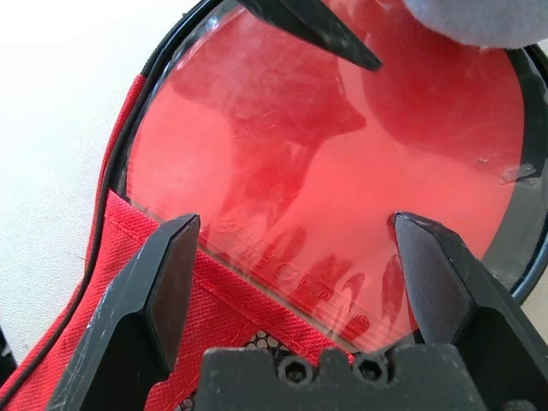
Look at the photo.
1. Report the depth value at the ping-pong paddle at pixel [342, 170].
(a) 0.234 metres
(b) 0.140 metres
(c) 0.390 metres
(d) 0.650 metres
(b) 0.140 metres
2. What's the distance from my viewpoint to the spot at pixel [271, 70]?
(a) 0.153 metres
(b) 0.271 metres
(a) 0.153 metres
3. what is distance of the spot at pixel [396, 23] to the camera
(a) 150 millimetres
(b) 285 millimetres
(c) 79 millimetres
(a) 150 millimetres
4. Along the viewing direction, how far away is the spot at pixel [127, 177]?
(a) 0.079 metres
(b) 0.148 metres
(b) 0.148 metres
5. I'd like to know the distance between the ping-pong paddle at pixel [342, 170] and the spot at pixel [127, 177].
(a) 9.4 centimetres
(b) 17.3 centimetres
(a) 9.4 centimetres
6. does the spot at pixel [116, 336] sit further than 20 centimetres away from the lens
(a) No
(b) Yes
(a) No
